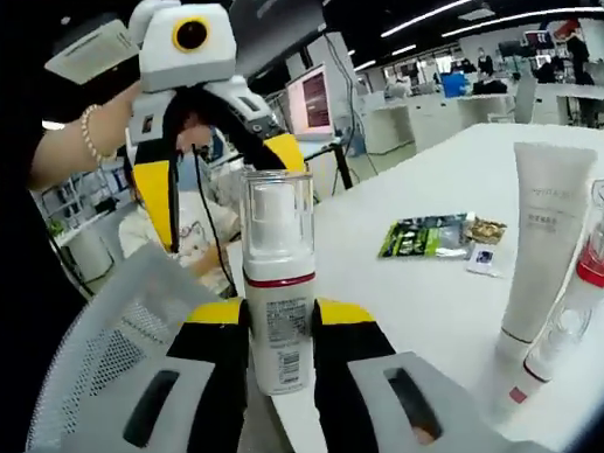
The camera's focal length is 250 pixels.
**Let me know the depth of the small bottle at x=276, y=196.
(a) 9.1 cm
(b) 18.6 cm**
(a)

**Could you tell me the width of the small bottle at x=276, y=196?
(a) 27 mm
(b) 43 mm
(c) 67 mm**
(a)

